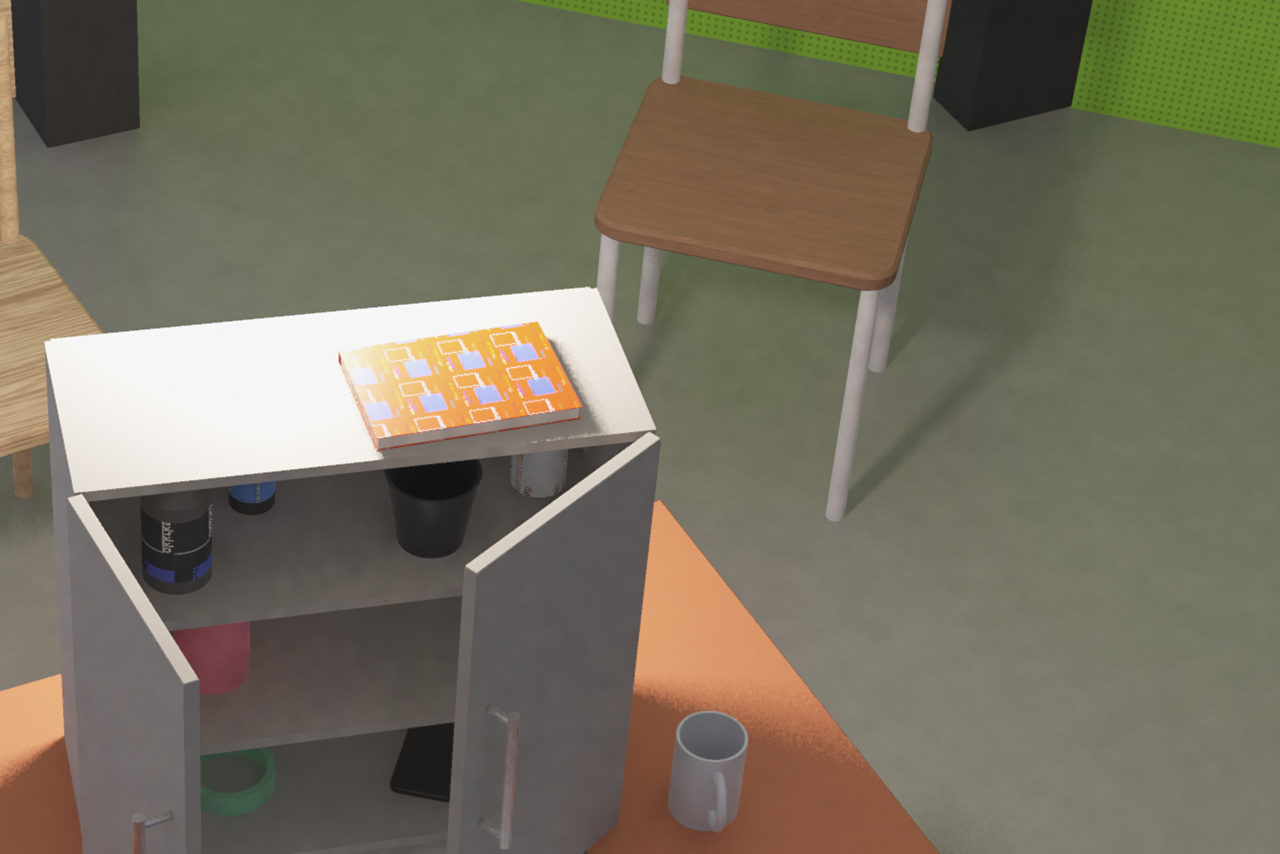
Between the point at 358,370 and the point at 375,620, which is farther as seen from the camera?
the point at 375,620

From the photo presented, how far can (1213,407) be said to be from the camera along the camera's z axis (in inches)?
194.53

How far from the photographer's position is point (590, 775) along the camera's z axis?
2.996m

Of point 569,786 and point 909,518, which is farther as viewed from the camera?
point 909,518

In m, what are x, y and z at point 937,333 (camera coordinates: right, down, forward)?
(0.483, -0.152, 5.033)

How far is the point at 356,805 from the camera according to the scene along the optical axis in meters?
3.079

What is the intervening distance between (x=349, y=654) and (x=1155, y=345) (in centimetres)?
236.1

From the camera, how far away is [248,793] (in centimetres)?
304.7

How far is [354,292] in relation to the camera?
4990 millimetres

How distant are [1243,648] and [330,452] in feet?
6.999

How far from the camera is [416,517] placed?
9.314 ft

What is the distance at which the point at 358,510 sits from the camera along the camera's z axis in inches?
115.15

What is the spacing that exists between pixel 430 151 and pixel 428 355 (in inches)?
99.52

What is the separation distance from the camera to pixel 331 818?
3063mm

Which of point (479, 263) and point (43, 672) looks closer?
point (43, 672)

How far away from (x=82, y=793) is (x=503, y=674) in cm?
43.4

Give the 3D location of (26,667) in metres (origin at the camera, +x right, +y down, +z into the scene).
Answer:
(-0.845, 0.331, 4.270)
